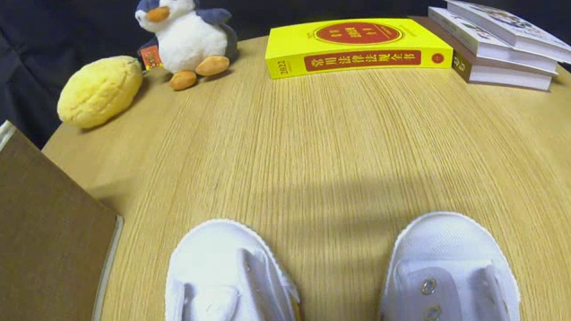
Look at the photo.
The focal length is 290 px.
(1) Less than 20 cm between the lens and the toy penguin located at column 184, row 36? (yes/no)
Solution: no
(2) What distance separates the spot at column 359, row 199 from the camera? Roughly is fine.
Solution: I'd say 23 cm.
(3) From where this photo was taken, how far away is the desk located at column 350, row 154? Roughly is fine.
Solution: The depth is 27 cm.
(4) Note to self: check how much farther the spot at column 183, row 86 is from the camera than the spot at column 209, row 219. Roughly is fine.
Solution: The spot at column 183, row 86 is farther by 20 cm.
